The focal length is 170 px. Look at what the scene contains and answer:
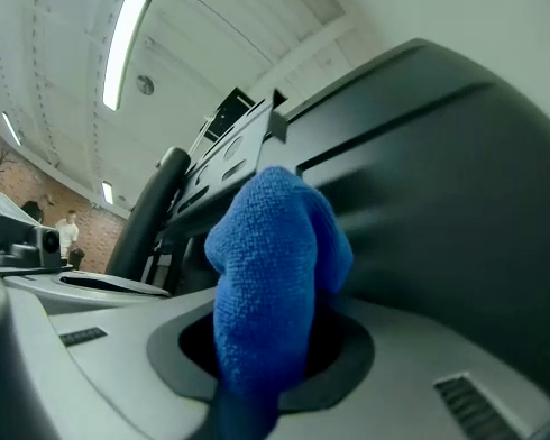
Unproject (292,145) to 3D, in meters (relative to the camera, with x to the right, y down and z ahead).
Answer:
(0.029, -0.118, 0.252)

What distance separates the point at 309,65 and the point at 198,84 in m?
1.055

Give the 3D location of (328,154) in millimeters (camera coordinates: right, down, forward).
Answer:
(64, -76, 186)

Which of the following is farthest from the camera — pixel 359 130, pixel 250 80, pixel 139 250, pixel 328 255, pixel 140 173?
pixel 140 173

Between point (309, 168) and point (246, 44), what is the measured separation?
1546mm

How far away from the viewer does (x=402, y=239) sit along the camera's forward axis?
0.105 m

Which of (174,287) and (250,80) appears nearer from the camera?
(174,287)

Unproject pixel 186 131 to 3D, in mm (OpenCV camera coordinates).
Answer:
(-1067, -1045, 1723)

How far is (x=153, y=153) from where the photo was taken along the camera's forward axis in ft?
6.601

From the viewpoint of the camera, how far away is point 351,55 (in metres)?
0.937

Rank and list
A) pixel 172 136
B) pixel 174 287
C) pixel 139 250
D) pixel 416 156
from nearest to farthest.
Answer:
pixel 416 156, pixel 139 250, pixel 174 287, pixel 172 136

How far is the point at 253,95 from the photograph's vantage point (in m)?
1.278

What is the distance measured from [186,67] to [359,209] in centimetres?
186.7

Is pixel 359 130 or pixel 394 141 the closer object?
pixel 394 141

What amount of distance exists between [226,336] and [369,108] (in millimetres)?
251

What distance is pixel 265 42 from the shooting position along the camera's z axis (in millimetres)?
915

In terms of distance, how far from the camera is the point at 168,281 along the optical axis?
0.844 feet

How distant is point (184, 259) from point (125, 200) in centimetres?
446.2

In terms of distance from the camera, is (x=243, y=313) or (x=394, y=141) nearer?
(x=243, y=313)

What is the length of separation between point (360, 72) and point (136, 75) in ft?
6.997

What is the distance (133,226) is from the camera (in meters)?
0.198

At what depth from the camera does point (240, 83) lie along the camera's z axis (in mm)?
1240

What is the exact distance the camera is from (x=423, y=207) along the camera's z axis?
101 millimetres
